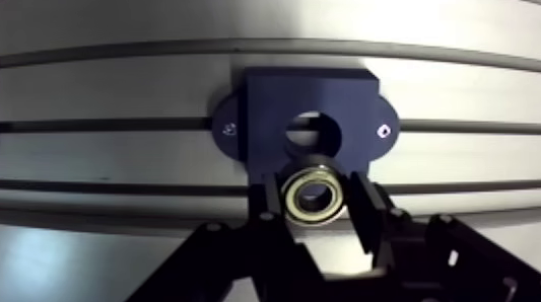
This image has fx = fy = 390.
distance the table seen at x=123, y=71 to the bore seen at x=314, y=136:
0.13 meters
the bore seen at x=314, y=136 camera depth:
0.25 meters
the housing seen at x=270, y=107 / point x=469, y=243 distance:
0.13 meters
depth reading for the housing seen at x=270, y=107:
0.22 meters
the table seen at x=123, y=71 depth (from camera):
0.23 meters
